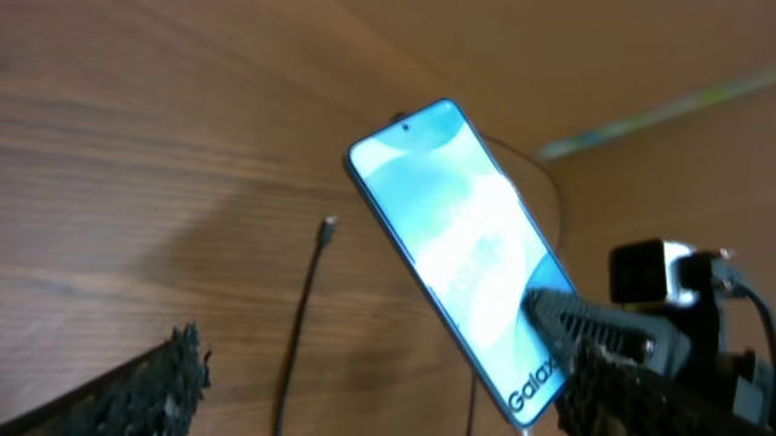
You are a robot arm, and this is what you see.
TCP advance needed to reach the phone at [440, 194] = 10.9 centimeters
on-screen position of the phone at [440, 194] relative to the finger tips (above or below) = above
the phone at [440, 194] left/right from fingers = 2.6 centimeters right
